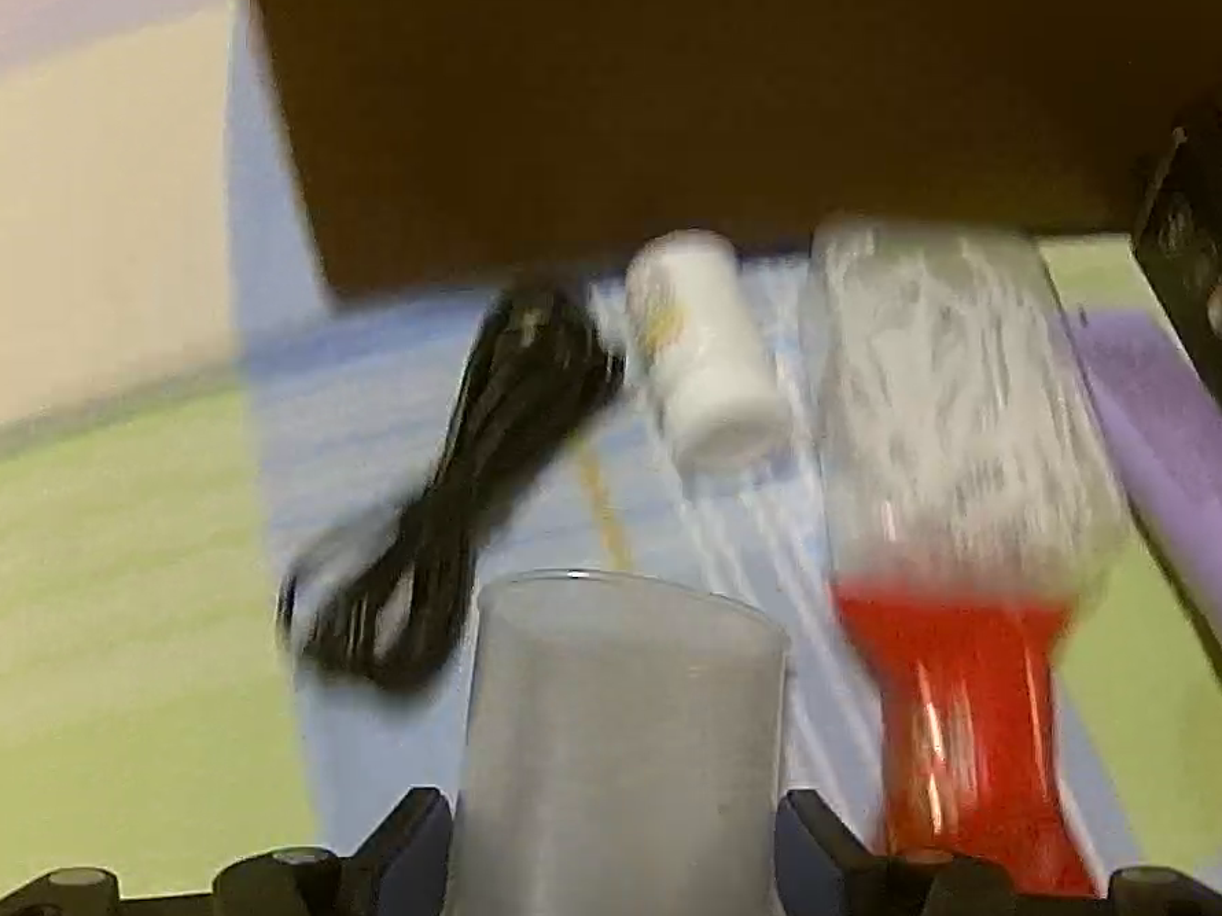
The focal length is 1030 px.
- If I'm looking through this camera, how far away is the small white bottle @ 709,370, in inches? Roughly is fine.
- 8 inches
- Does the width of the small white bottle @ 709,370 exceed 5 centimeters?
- Nope
